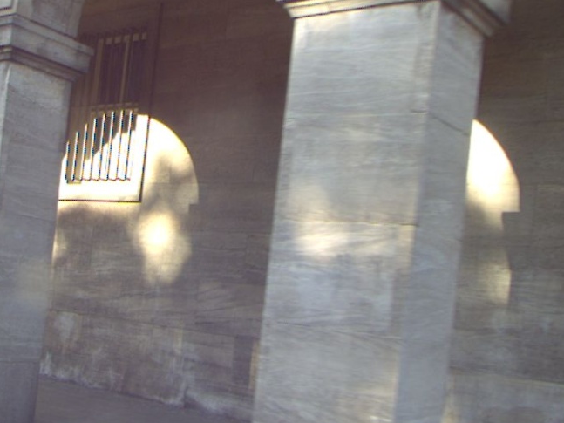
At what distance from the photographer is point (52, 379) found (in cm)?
1085

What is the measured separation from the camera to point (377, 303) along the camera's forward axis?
195 inches

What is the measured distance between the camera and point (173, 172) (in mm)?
10302

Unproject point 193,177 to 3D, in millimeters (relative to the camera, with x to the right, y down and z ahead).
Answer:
(-1051, -385, 10154)

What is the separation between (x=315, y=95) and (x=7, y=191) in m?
2.95

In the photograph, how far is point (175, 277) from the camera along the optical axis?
33.0 ft

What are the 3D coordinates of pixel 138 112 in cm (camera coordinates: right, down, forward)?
(-182, -119, 1082)

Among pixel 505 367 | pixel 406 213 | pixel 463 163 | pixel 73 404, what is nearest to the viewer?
pixel 406 213

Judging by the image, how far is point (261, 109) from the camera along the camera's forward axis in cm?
977

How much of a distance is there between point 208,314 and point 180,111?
238cm

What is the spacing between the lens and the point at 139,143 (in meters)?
10.7

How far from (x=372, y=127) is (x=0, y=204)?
331 cm

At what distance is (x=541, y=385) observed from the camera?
781 centimetres

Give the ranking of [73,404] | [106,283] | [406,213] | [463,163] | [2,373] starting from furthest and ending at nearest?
1. [106,283]
2. [73,404]
3. [2,373]
4. [463,163]
5. [406,213]

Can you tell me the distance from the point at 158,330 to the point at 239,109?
2.65 m

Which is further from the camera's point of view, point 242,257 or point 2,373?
point 242,257

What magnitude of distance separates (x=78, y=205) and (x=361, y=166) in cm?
670

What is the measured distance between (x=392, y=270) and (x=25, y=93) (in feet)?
12.2

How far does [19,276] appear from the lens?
7020mm

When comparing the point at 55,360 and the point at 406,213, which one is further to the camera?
the point at 55,360

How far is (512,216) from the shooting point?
8.18 meters

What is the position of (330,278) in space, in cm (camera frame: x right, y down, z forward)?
(27, 38, 511)

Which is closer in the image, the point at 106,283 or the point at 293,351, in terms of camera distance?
the point at 293,351
